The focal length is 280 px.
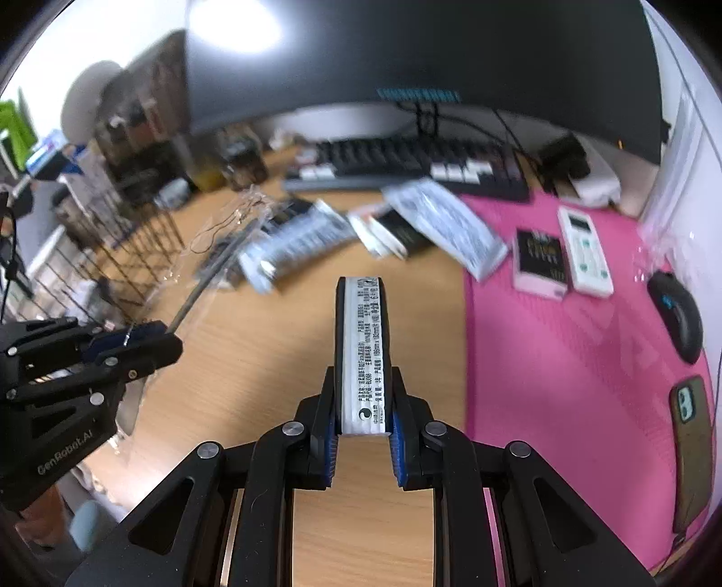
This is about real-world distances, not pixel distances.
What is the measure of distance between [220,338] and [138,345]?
117 mm

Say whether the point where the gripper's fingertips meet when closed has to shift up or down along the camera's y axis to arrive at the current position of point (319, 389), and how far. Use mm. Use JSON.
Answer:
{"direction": "down", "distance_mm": 24}

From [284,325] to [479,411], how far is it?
0.534 ft

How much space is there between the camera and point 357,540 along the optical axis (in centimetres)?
12.5

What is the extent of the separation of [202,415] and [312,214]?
0.21 m

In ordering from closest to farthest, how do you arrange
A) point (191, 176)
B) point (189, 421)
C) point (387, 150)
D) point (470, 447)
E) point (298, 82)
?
point (470, 447)
point (189, 421)
point (298, 82)
point (387, 150)
point (191, 176)

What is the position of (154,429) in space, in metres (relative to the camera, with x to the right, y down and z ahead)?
(-0.181, 0.111, 0.177)

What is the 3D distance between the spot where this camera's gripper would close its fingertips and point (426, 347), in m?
0.08

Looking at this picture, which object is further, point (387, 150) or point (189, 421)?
point (387, 150)

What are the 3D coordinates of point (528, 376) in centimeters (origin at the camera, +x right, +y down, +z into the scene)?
(12.0, 5.2, 16.8)

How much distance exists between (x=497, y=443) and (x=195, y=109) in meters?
0.45

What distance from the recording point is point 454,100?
18.6 centimetres

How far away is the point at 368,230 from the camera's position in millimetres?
269

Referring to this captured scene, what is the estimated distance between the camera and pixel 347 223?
0.28 m

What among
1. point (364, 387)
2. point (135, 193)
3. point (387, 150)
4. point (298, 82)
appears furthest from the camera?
point (135, 193)

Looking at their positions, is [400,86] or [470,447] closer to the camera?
[470,447]

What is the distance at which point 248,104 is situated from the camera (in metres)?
0.23

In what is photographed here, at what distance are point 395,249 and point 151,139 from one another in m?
0.47

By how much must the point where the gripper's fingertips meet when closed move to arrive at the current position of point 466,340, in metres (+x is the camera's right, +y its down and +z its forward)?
(0.078, -0.009, 0.066)

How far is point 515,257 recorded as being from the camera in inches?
8.44

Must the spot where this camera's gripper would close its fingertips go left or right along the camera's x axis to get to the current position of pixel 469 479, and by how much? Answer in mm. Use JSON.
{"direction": "right", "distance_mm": 26}

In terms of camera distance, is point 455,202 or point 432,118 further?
point 432,118

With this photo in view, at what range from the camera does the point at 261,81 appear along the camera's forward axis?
0.687 feet

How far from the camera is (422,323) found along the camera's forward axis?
0.686ft

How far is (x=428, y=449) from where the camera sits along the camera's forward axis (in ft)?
0.23

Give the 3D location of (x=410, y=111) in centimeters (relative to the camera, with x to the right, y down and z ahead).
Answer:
(7.6, -28.9, 34.4)

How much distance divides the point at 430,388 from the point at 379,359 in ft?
0.33
